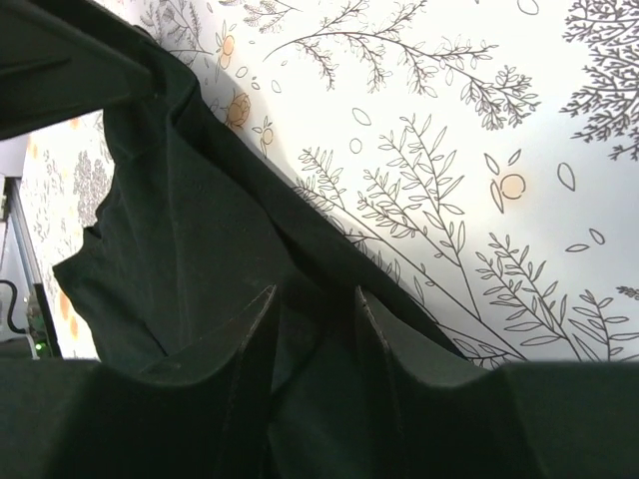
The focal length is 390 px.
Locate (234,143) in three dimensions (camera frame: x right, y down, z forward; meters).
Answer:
(-0.043, -0.051, 0.197)

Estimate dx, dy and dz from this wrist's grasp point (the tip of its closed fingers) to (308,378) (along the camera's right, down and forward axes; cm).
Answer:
(-0.3, 3.6, 1.2)

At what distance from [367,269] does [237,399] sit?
0.082 m

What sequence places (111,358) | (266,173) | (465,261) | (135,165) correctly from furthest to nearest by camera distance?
(111,358), (135,165), (266,173), (465,261)

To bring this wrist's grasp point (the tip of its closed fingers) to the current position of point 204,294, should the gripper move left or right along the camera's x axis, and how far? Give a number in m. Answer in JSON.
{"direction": "left", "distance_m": 0.053}

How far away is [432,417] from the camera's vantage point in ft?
0.167

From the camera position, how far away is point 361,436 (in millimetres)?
150

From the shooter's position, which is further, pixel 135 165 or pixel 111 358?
pixel 111 358

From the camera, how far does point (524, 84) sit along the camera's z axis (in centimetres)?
11.3

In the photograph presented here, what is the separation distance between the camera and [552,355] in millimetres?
110

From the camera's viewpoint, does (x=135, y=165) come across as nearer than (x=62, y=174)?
Yes

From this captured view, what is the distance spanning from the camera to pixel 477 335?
12.4cm

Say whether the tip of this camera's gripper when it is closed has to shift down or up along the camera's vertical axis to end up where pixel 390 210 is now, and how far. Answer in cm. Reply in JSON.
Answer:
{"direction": "up", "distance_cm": 3.2}

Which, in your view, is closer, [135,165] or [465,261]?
[465,261]

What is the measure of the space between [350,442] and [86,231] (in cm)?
29.5

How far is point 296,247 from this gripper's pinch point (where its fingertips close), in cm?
2.5

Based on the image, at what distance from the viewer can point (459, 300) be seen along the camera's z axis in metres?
0.128

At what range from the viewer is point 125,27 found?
19.0 centimetres

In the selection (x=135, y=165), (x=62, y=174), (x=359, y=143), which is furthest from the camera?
(x=62, y=174)

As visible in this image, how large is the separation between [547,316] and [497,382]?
8.8cm

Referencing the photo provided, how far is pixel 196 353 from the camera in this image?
8.4 centimetres

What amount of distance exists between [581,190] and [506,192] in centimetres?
1.9

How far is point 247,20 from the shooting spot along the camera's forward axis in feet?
0.655

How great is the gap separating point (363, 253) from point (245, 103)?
0.107 metres

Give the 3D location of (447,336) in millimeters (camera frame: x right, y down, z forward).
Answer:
(43, 31, 131)

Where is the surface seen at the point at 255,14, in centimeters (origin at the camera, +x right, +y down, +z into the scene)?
(-3.3, -11.5, 19.5)

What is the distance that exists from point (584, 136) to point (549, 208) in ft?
0.067
